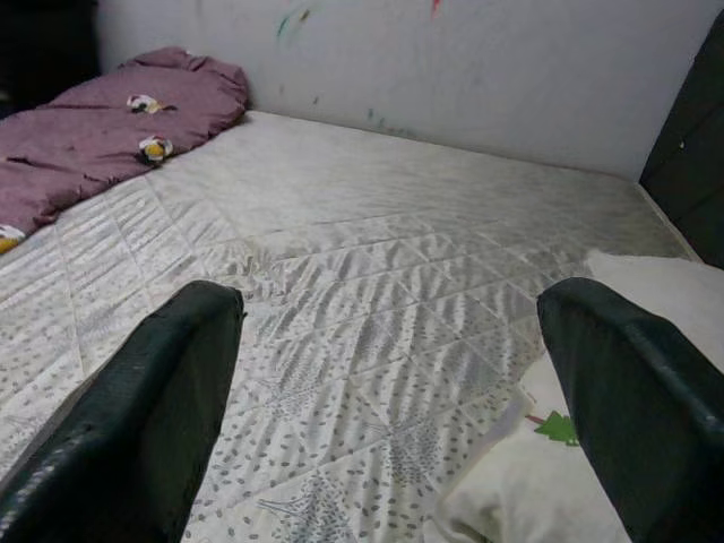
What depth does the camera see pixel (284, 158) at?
1.180m.
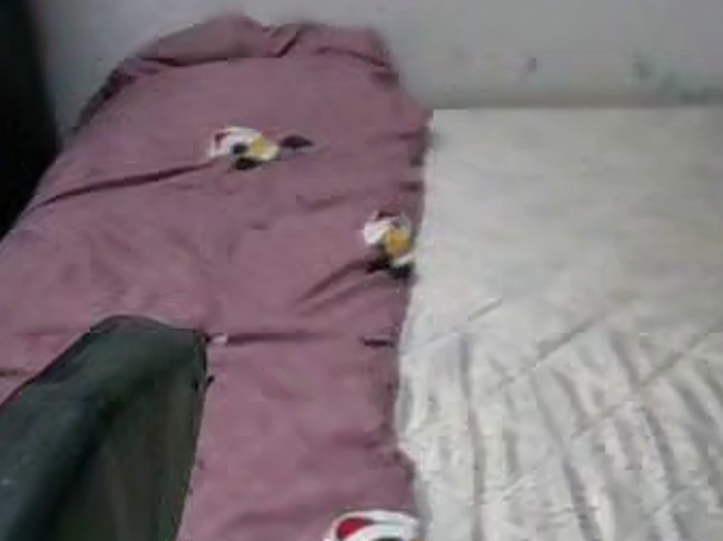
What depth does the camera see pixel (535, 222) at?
1.012m.
